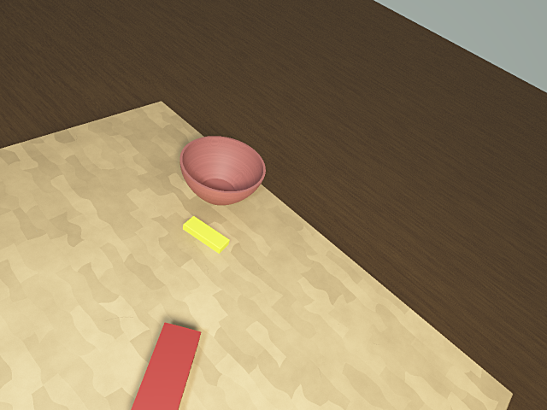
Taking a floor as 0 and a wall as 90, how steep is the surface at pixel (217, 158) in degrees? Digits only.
58
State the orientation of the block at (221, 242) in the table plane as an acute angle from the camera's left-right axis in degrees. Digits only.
32
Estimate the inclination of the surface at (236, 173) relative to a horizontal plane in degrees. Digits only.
52
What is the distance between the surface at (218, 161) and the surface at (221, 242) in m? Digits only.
0.190
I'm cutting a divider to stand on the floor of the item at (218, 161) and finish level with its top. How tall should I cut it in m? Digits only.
0.072
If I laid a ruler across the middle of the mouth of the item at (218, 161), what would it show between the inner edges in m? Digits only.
0.147
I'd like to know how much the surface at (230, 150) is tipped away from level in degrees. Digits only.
69
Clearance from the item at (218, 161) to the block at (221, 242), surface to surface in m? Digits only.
0.034
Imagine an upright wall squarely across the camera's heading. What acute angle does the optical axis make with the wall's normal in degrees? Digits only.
43
